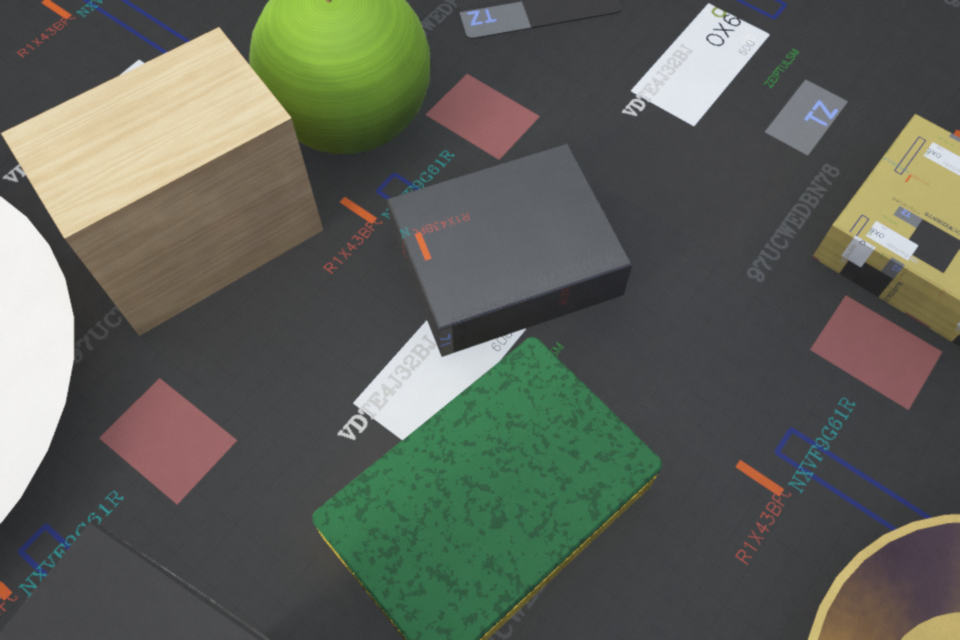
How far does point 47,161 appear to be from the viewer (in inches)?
13.23

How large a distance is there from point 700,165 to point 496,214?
0.374ft

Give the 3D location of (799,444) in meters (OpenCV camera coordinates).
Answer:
(0.132, 0.051, 0.368)

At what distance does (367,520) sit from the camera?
0.328m

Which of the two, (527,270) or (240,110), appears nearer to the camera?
(240,110)

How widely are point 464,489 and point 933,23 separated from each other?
1.187 feet

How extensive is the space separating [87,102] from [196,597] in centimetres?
24.1

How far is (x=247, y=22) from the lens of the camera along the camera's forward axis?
0.476m

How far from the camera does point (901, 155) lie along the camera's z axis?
40.1 centimetres

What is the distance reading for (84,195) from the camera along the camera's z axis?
1.079 feet

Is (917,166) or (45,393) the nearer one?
(45,393)

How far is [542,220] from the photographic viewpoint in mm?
385

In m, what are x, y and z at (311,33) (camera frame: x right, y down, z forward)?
(-0.071, -0.120, 0.374)

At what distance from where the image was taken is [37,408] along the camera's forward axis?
14.07 inches

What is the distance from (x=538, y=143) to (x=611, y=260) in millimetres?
92

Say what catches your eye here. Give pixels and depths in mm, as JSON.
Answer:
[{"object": "box", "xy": [507, 248], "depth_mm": 379}]

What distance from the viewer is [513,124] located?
445 millimetres

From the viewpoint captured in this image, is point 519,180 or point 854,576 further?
point 519,180
